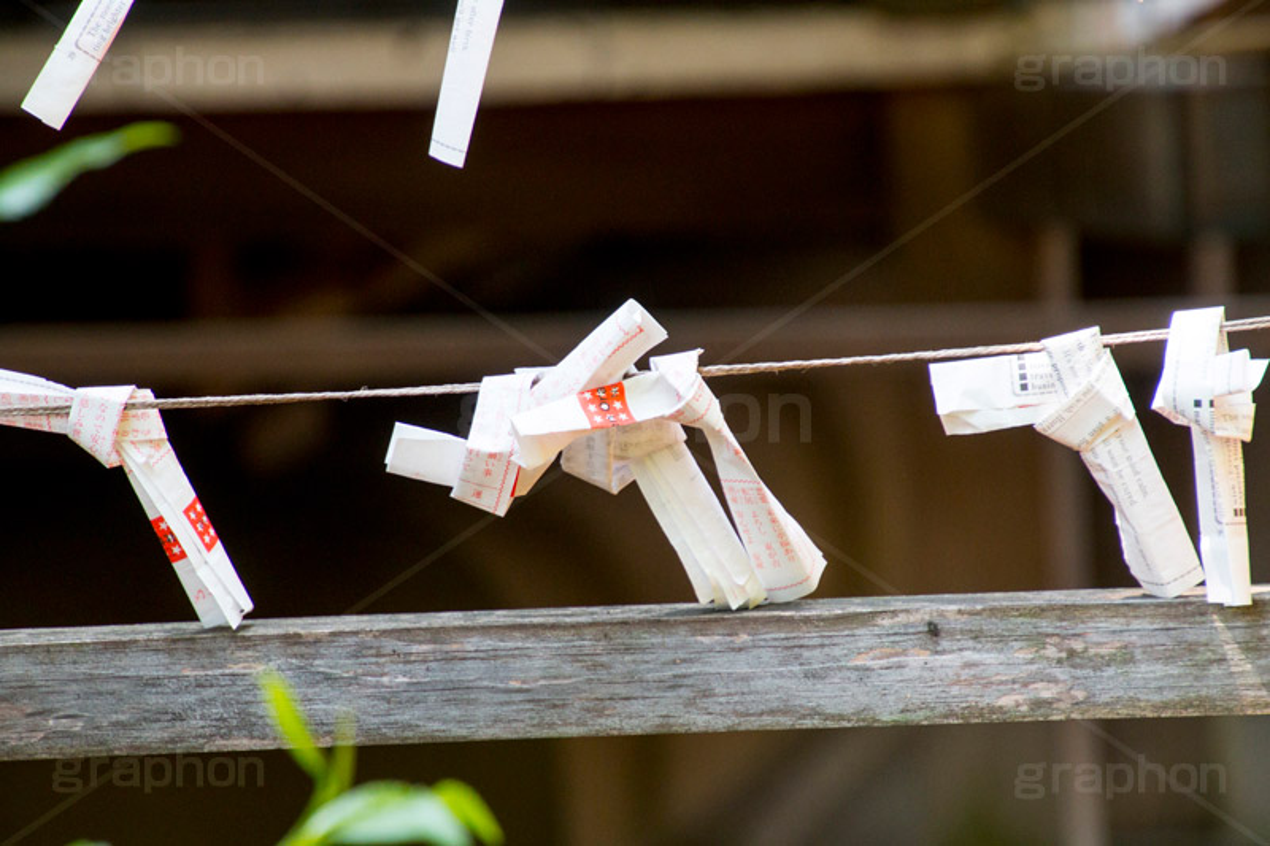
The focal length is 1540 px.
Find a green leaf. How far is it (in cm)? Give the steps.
Location: (292, 724)
Edge pixels: (265, 672), (321, 781)
Span in pixels = √((321 - 265)² + (781 - 672)²) = 123 px
Real span ≈ 3.0 cm
Distance = focal length · real span / span in pixels = 1540 · 3.0 / 123 = 37.6 cm
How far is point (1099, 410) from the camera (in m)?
0.557
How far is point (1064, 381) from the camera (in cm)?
55.9
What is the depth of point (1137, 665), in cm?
56.2
